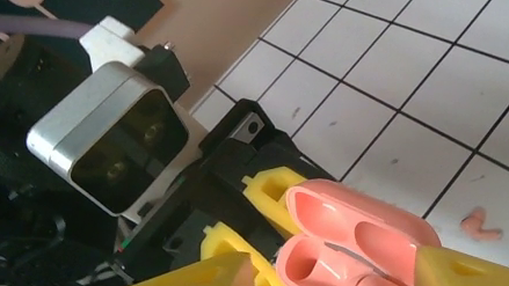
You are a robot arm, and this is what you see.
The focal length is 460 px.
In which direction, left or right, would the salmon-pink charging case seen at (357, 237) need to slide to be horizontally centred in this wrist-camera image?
left

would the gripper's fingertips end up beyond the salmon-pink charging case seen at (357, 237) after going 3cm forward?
no

